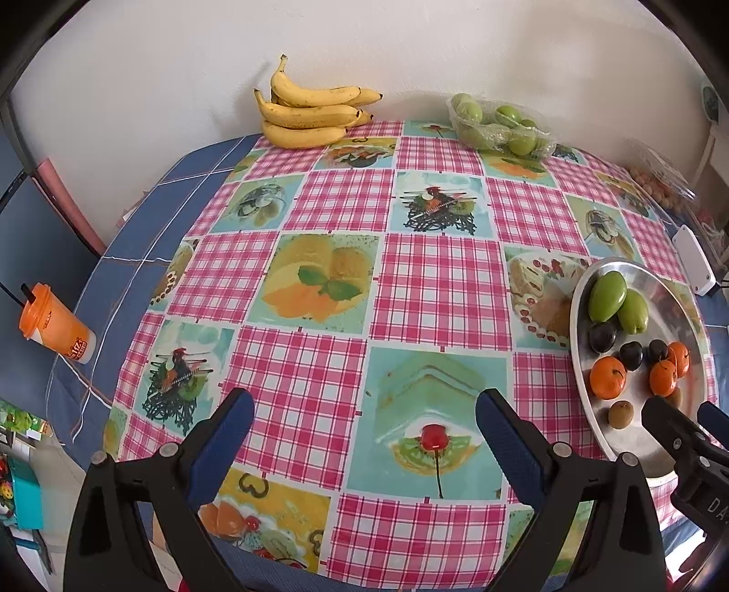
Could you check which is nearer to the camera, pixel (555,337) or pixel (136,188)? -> pixel (555,337)
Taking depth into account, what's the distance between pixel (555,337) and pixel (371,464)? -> roughly 19.2cm
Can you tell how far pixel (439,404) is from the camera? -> roughly 19.9cm
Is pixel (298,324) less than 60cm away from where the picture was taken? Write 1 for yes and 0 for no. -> 1
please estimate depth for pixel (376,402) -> roughly 20.6cm
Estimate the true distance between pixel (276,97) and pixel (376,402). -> roughly 52.1cm
